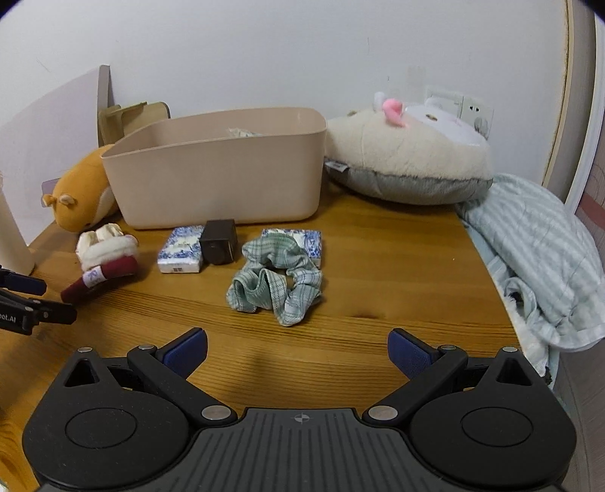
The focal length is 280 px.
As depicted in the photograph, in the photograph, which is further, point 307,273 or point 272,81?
point 272,81

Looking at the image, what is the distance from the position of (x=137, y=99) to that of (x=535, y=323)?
0.94 meters

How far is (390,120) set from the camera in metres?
0.31

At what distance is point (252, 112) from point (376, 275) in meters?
0.34

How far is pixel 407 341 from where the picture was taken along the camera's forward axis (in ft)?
0.36

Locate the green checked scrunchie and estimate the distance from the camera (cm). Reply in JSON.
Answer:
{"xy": [275, 284], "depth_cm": 22.2}

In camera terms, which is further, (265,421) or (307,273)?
(307,273)

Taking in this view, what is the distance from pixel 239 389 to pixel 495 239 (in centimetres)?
40.1

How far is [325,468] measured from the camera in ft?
0.14

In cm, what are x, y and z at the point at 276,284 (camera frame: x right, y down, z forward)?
(-1.9, 1.5, 22.3)

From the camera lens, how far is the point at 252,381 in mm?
195

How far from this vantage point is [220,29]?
43.9 centimetres

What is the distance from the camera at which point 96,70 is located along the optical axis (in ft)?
1.49

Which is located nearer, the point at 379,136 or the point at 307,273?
the point at 307,273

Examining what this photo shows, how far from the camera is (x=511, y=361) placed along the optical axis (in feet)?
0.23

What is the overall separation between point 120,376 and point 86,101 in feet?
2.63

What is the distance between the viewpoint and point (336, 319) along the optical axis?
0.24 m

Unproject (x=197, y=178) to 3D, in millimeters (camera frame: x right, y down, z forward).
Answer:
(-116, -97, 292)

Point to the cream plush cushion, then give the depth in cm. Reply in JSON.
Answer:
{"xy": [408, 159], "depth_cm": 30.8}
